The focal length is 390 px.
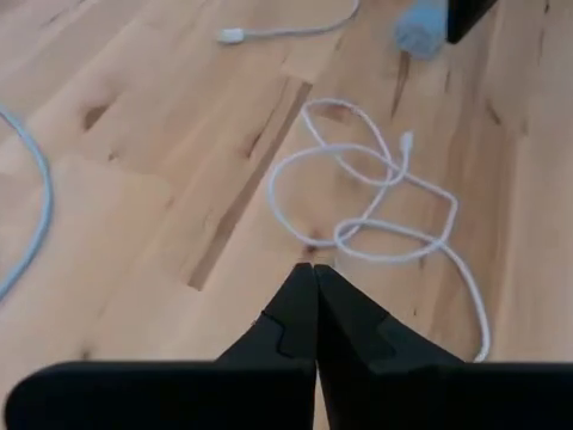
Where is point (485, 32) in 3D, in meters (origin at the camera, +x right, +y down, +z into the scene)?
(0.197, -0.180, 0.386)

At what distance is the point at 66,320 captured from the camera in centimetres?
21.1

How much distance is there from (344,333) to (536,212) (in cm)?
27.4

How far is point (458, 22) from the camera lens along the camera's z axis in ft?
1.00

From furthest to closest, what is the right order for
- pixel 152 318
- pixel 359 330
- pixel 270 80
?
pixel 270 80 > pixel 152 318 > pixel 359 330

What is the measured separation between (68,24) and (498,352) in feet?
1.37

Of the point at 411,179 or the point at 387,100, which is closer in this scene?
the point at 411,179

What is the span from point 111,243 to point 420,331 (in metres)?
0.20

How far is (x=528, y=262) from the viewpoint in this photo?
0.26m

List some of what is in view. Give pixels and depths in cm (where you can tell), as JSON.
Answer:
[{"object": "tangled white USB cable", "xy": [371, 204]}, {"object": "pale blue two-pronged adapter", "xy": [417, 24], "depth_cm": 35.4}]

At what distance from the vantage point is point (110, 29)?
1.103 ft

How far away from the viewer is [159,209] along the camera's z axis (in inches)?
9.94

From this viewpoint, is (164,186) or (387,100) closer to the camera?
(164,186)

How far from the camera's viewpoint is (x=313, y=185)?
0.27 meters

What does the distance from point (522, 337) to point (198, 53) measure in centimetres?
32.0

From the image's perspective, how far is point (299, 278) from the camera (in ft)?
0.31

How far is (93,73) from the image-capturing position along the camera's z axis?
308mm

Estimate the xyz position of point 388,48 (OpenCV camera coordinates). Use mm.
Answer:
(94, -154, 360)
